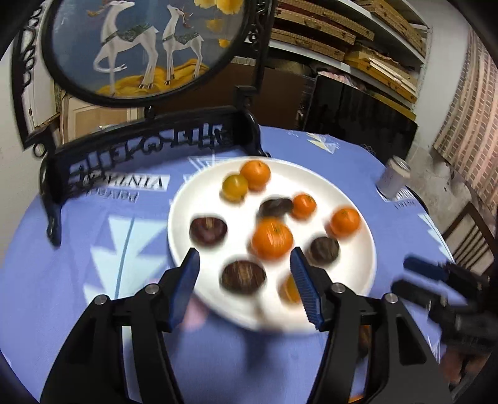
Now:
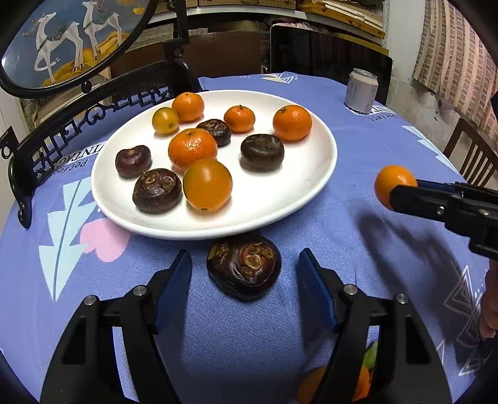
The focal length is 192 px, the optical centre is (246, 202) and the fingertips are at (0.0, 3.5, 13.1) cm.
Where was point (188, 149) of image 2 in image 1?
[272, 246]
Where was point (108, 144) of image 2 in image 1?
[178, 201]
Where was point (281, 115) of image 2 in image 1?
[341, 218]
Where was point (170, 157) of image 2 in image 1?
[253, 245]
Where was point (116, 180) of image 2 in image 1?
[189, 243]
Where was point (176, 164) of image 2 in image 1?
[258, 254]
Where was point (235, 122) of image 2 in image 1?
[300, 209]
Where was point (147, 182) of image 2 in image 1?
[243, 277]
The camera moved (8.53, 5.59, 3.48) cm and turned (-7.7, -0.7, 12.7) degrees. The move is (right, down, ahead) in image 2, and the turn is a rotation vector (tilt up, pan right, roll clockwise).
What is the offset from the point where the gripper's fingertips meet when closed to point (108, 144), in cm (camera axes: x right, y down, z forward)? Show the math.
In image 1: (178, 201)
Lens distortion: too large to triangulate
Depth by eye ~ 17.5 cm
Right of the camera ~ -16.3 cm
Down from the camera ~ -6.9 cm
Offset = (right, down, depth) - fingertips = (-16.3, -6.9, 17.5) - (0.0, 3.5, 13.1) = (-16.3, -10.4, 4.4) cm
Would closing now pinch that exact spot? no
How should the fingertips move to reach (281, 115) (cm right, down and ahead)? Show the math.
In image 1: (341, 218)
Lens distortion: too large to triangulate
Depth by eye ~ 18.9 cm
Right of the camera ~ 3.7 cm
Down from the camera ~ -9.4 cm
Offset = (right, down, depth) - fingertips = (3.7, -9.4, 18.9) - (0.0, 3.5, 13.1) = (3.7, -12.9, 5.8) cm
Would closing now pinch that exact spot? no
